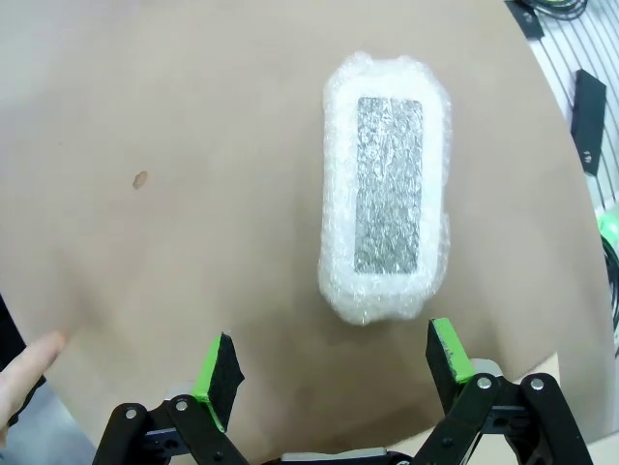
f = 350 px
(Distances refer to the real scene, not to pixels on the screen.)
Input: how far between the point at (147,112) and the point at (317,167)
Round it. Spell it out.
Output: Fifteen centimetres
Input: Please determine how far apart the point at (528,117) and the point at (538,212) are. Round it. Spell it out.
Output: Eight centimetres
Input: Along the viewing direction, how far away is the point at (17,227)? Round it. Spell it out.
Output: Twenty-seven centimetres
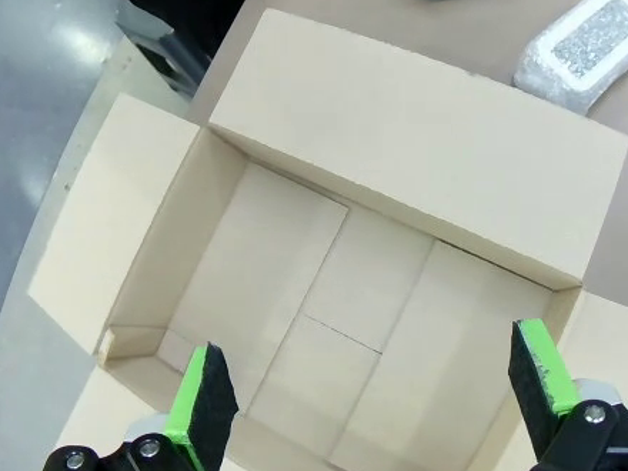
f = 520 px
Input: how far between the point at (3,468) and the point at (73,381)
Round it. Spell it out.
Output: Sixty centimetres
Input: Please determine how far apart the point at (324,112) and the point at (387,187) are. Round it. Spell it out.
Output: Eight centimetres
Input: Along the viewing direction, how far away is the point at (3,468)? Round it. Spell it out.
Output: One hundred sixty-four centimetres
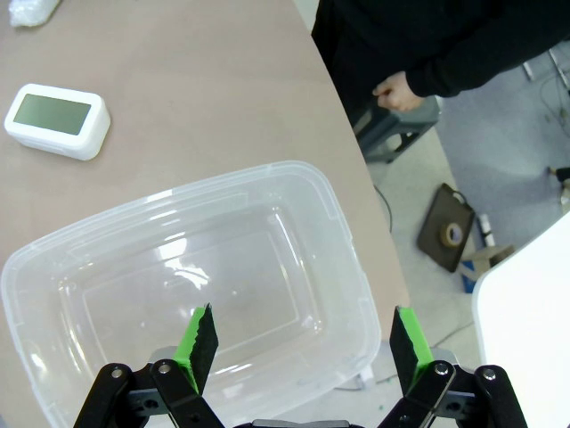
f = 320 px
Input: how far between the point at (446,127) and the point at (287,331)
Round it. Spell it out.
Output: One hundred seventy-two centimetres
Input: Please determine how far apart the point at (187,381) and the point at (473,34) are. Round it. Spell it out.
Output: Fifty-seven centimetres
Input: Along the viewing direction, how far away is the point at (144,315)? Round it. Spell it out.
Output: Thirty-three centimetres
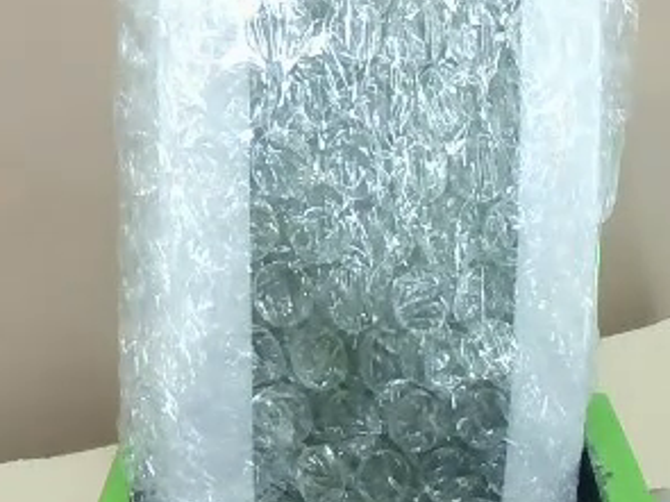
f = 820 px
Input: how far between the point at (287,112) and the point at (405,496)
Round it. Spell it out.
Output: Six centimetres
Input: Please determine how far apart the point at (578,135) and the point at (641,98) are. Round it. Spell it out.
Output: Twenty-nine centimetres
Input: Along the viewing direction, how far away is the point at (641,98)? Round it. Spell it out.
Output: Thirty-seven centimetres
